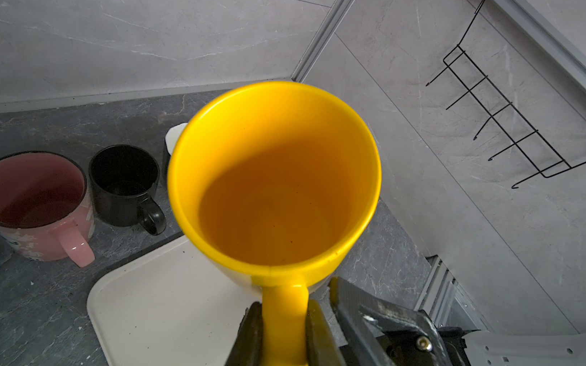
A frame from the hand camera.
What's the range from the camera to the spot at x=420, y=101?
67.2 centimetres.

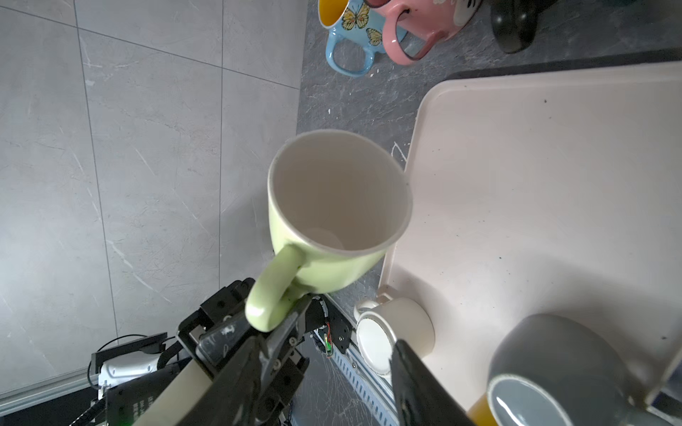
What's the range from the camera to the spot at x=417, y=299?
36.2 centimetres.

